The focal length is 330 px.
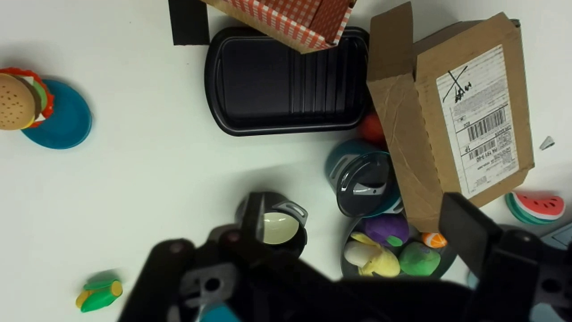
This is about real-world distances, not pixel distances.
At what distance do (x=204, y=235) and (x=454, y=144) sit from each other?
16.83 inches

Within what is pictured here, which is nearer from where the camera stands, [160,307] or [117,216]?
[160,307]

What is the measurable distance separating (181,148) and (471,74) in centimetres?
41.8

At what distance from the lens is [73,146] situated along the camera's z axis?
18.29 inches

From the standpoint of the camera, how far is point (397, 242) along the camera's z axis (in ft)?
1.83

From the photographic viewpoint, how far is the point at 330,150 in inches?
21.93

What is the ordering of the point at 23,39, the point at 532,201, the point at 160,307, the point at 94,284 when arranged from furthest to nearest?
the point at 532,201
the point at 94,284
the point at 23,39
the point at 160,307

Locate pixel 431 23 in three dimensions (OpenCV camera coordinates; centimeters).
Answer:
(21.8, -21.0, 49.5)

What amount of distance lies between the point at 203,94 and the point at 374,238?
36.8 centimetres

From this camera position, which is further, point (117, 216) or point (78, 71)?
point (117, 216)

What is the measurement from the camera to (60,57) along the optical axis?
0.43 m

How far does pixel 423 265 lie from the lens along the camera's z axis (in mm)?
615

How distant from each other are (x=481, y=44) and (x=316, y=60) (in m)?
0.21

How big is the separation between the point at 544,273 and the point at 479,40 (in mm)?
375

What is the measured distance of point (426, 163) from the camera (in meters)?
0.46

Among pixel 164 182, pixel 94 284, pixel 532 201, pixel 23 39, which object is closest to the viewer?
pixel 23 39

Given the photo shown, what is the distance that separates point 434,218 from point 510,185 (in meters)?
0.13

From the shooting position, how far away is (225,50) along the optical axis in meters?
0.45

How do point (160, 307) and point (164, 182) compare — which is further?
point (164, 182)

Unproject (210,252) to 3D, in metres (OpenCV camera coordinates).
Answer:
(-0.027, 0.031, 0.114)

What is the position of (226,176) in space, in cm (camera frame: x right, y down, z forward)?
(-10.1, 2.4, 54.3)

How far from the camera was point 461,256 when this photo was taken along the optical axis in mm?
140

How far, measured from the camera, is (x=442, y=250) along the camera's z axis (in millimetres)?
656
